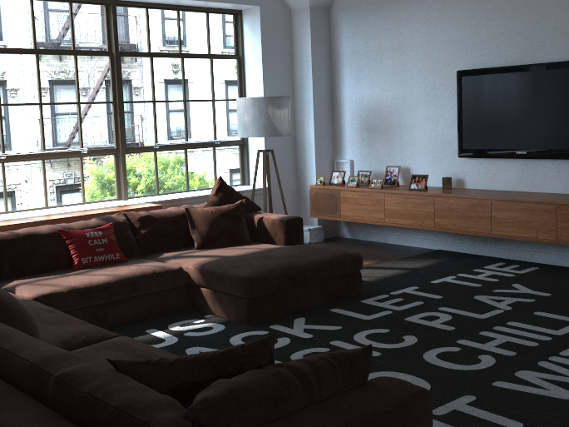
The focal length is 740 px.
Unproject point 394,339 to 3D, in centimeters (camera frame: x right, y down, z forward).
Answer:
(67, 76, 451)

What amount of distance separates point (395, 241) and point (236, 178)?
1895 mm

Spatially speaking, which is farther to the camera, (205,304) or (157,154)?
(157,154)

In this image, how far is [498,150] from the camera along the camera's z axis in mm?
6628

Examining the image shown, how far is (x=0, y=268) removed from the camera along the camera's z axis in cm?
509

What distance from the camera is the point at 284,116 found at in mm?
7284

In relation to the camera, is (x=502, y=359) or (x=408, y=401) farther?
(x=502, y=359)

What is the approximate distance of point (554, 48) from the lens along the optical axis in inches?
244

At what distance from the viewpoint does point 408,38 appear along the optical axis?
7311 mm

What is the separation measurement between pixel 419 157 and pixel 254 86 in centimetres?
197

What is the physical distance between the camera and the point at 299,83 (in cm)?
812

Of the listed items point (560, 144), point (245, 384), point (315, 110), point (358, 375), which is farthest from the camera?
point (315, 110)

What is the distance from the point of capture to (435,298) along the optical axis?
17.9ft

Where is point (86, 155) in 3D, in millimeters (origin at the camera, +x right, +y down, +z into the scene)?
(-1877, -551, 6953)

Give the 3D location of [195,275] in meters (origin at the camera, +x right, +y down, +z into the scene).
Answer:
(-0.63, 0.44, 5.29)

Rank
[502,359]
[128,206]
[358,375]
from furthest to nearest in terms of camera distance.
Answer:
[128,206] → [502,359] → [358,375]

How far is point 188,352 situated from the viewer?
4418 mm

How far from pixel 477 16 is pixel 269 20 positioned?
7.50 ft

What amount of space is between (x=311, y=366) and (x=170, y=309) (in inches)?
126

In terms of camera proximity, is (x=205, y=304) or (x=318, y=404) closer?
(x=318, y=404)

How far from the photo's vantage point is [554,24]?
617 cm

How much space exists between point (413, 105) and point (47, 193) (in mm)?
3635

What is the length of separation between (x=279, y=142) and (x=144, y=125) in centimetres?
156
